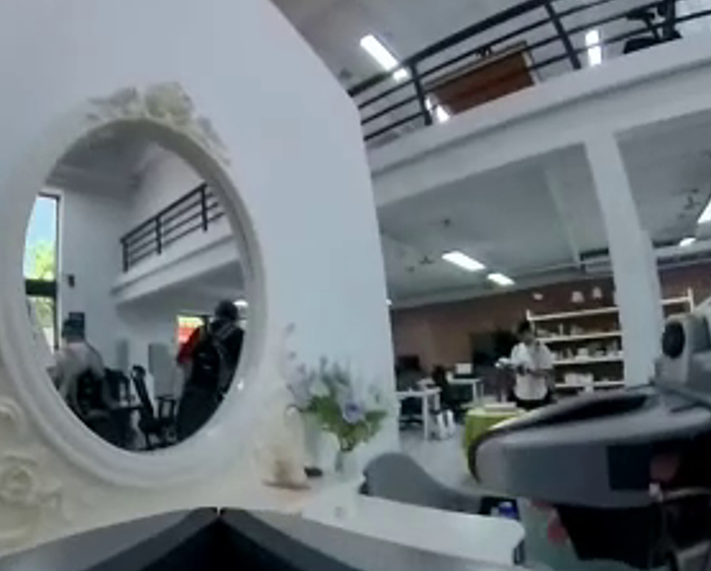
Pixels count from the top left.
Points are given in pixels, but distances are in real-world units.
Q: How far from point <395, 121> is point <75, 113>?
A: about 339.2 cm
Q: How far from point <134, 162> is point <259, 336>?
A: about 40.7 cm
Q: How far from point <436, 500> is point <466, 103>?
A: about 323.5 cm
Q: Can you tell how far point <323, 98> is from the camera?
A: about 126.0 cm
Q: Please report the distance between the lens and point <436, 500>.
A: about 117.6 cm
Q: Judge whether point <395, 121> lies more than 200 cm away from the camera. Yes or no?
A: yes
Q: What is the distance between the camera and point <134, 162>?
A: about 58.5 cm
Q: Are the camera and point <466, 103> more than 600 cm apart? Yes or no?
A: no
